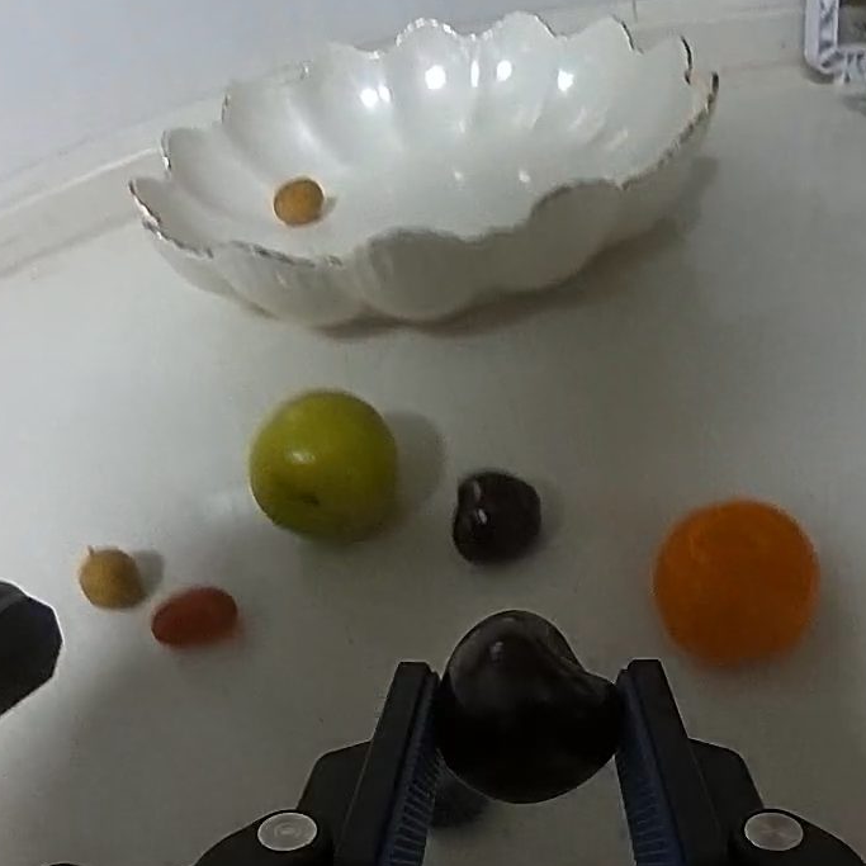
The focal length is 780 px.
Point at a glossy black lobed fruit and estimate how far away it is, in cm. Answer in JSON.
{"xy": [519, 720], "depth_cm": 10.6}
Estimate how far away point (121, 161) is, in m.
0.439
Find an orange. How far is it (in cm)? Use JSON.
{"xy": [738, 566], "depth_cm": 19.3}
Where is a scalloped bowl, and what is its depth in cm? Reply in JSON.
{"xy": [469, 165], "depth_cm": 41.7}
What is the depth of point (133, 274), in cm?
41.2
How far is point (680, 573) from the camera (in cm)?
19.9
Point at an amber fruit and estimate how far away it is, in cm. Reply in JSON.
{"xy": [195, 618], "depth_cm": 22.7}
